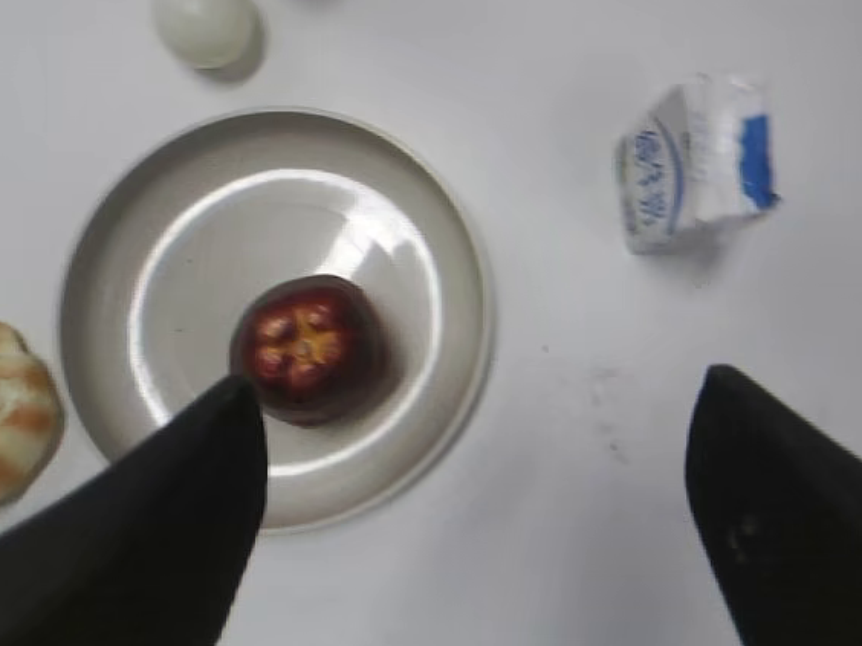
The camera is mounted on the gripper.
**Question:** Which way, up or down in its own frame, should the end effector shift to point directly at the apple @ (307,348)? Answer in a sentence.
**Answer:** For pointing at the apple @ (307,348), the required vertical shift in the end effector's frame is down.

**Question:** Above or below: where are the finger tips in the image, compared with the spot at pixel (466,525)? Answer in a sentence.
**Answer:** In the image, the finger tips are above the spot at pixel (466,525).

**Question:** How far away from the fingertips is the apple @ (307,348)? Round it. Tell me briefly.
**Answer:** Straight-line range from the fingertips to the apple @ (307,348): 22 cm.

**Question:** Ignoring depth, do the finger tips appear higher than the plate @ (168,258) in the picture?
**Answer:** No.

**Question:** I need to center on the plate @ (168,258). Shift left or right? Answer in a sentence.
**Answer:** The plate @ (168,258) is positioned to the gripper's left.

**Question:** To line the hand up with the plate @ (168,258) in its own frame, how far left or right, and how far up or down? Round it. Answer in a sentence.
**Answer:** To center the plate @ (168,258) on the tool axis, the gripper moves 15 cm to the left and 7 cm down.

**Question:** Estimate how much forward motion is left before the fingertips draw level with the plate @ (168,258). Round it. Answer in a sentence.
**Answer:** The approach-axis offset between the TCP and the plate @ (168,258) is 25 cm.

